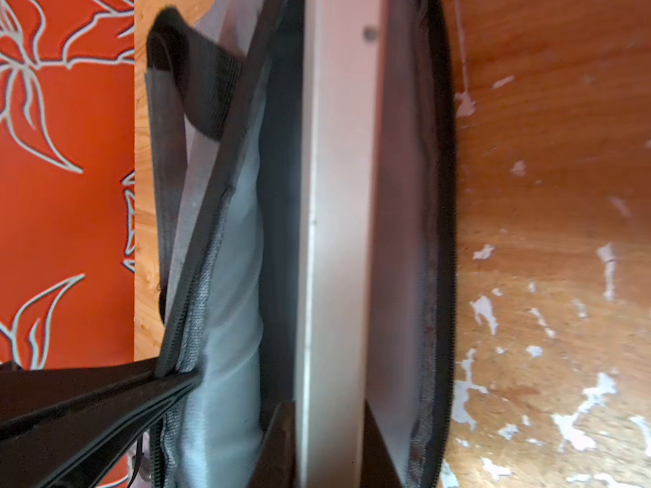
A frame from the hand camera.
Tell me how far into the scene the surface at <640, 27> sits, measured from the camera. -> The surface at <640, 27> has a depth from the camera of 5.5 in.
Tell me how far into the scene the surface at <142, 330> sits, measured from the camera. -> The surface at <142, 330> has a depth from the camera of 23.8 in.
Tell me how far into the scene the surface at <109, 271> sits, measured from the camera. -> The surface at <109, 271> has a depth from the camera of 25.2 in.
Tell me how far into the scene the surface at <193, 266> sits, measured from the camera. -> The surface at <193, 266> has a depth from the camera of 6.8 in.
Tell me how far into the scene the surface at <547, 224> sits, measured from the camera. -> The surface at <547, 224> has a depth from the camera of 6.7 in.
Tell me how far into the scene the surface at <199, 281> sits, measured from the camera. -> The surface at <199, 281> has a depth from the camera of 6.9 in.
